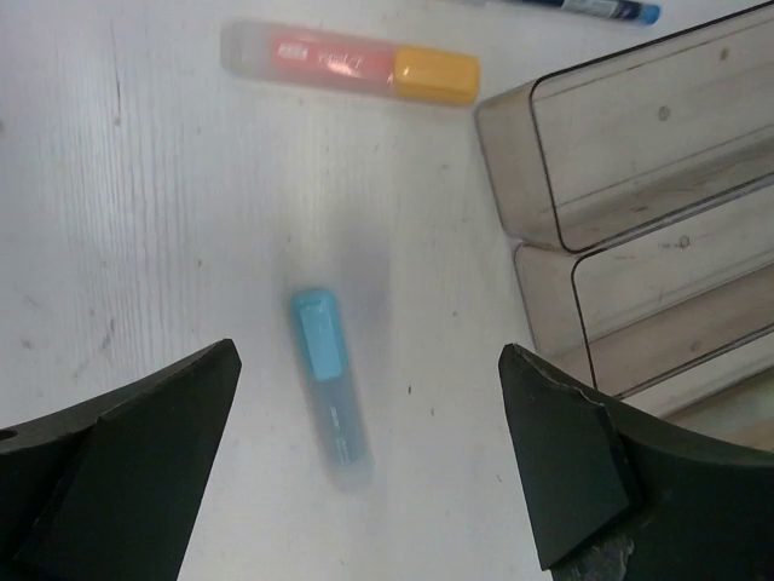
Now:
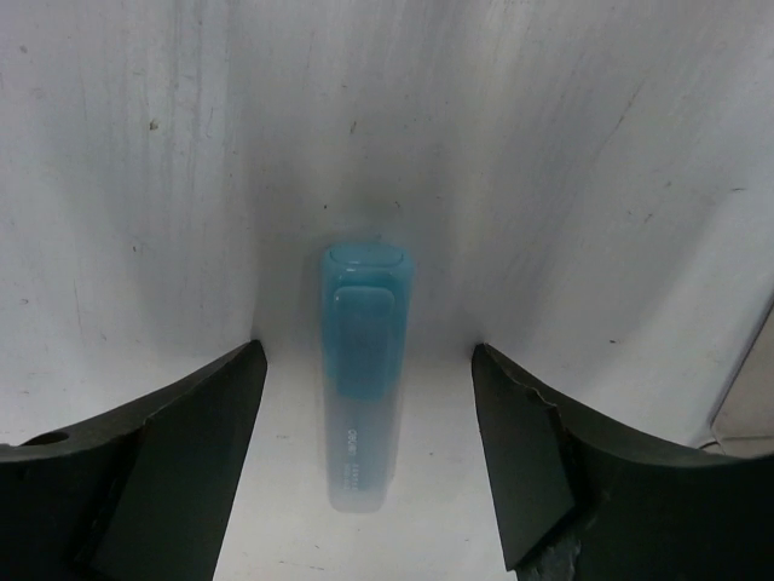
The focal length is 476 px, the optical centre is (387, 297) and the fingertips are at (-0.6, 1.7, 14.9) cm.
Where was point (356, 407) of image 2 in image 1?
[330, 386]
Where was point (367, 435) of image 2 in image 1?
[345, 408]
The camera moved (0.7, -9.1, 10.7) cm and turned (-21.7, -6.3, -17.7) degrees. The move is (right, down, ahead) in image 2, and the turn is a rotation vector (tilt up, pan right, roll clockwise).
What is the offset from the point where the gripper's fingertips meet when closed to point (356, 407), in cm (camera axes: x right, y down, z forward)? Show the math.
Same point in image 1: (330, 386)
Lens distortion: small
With the camera's turn undone = (330, 386) rotated by (21.7, 6.3, 17.7) degrees = (386, 193)
Parallax in y = 193 - 407 = -214 px
Pixels from centre = 193 - 297 = -104 px
Depth = (focal length * move down - pixels from centre * move ahead) / parallax = (476 * (-9.1) - (-104) * 10.7) / (-214) = (-4331.6 - (-1112.8)) / (-214) = -3218.8 / (-214) = 15.0 cm
Right of the camera = (x - centre x) * depth / focal length = (356 - 387) * 15.0 / 476 = -1.0 cm
Down from the camera = (y - centre y) * depth / focal length = (407 - 297) * 15.0 / 476 = 3.5 cm
Offset = (right, down, depth) - fingertips = (-1.0, 3.5, 15.0) - (-0.6, 1.7, 14.9) = (-0.4, 1.8, 0.1) cm
Would the fingertips close on that exact spot? maybe
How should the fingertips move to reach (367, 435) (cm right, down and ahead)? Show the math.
Same point in image 1: (345, 408)
Lens distortion: small
With the camera's turn undone = (345, 408) rotated by (21.7, 6.3, 17.7) degrees = (394, 218)
Parallax in y = 218 - 435 = -217 px
Pixels from centre = 218 - 297 = -79 px
Depth = (focal length * move down - pixels from centre * move ahead) / parallax = (476 * (-9.1) - (-79) * 10.7) / (-217) = (-4331.6 - (-845.3)) / (-217) = -3486.3 / (-217) = 16.1 cm
Right of the camera = (x - centre x) * depth / focal length = (367 - 387) * 16.1 / 476 = -0.7 cm
Down from the camera = (y - centre y) * depth / focal length = (435 - 297) * 16.1 / 476 = 4.7 cm
Offset = (right, down, depth) - fingertips = (-0.7, 4.7, 16.1) - (-0.6, 1.7, 14.9) = (-0.1, 3.0, 1.2) cm
Would the fingertips close on that exact spot? no
